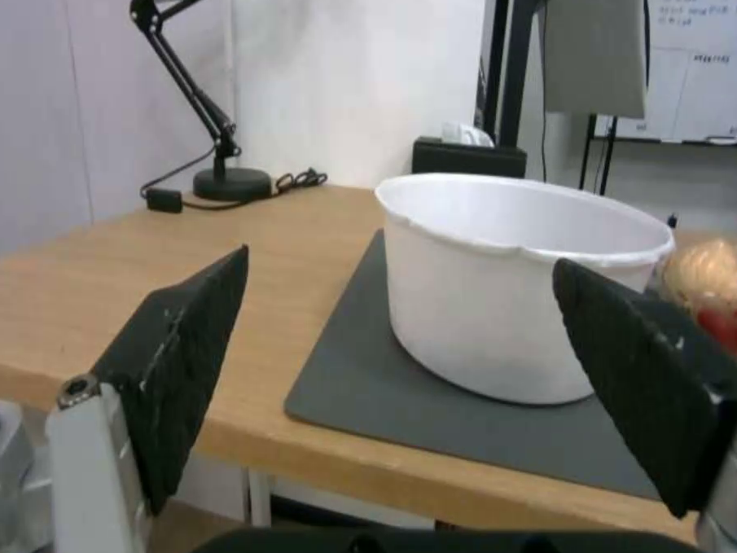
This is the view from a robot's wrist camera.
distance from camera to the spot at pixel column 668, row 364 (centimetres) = 8.1
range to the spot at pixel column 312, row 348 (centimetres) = 34.1
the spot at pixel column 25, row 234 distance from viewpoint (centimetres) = 108.9
